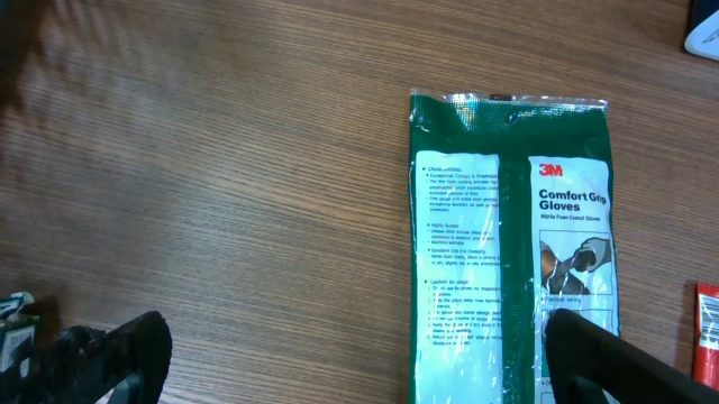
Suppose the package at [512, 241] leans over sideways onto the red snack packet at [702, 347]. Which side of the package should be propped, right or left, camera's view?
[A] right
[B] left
A
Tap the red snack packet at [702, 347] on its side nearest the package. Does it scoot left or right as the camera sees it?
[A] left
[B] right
B
